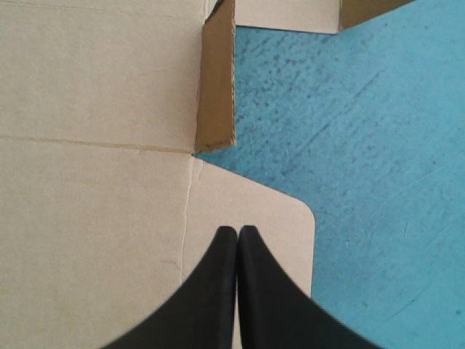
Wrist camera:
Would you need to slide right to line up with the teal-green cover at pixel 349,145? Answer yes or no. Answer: yes
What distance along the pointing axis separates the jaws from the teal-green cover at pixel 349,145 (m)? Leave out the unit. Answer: 0.161
